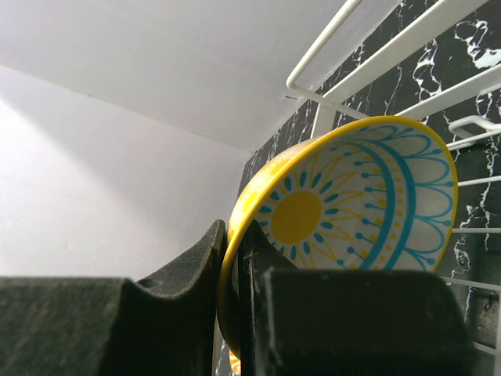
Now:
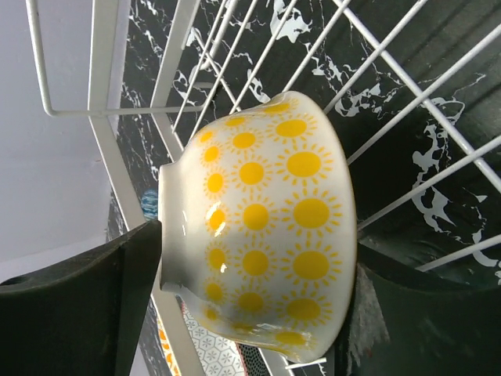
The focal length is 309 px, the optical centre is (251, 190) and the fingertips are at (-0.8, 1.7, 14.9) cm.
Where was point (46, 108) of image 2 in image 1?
[290, 80]
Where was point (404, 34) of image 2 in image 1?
out of view
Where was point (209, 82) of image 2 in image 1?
[469, 132]
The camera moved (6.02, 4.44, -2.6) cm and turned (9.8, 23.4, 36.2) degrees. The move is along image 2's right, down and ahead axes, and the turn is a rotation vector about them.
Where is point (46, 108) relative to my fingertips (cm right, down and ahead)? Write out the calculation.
Same point in image 1: (290, 80)
Lens distortion: small
Corrected for the turn = (290, 80) rotated by (-9.8, -23.4, -36.2) degrees = (111, 166)
Disparity in x = 111 − 46 = 65 px
Pixels from centre = 111 − 251 = -140 px
Depth = (focal length × move right − pixels from centre × move ahead) / disparity = (309 × 6.02 − (-140) × (-2.6)) / 65 = (1860.18 − 364) / 65 = 1496.18 / 65 = 23.0 cm
Right of the camera ≈ -15.4 cm
Down from the camera ≈ -6.2 cm
Offset = (right, down, depth) − fingertips = (-15.4, -6.2, 23.0) − (-0.8, 1.7, 14.9) = (-14.6, -7.9, 8.1) cm
Is that point where the fingertips would close? no
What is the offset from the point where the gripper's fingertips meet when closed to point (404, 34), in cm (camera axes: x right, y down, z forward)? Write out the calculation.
Same point in image 1: out of view, so can't triangulate
Depth by eye ≈ 15.0 cm
Right of the camera = (x − centre x) × depth / focal length = (404 − 251) × 15.0 / 309 = 7.4 cm
Down from the camera = (y − centre y) × depth / focal length = (34 − 190) × 15.0 / 309 = -7.6 cm
Offset = (right, down, depth) − fingertips = (7.4, -7.6, 15.0) − (-0.8, 1.7, 14.9) = (8.2, -9.3, 0.1) cm
Is that point where the fingertips would close? no
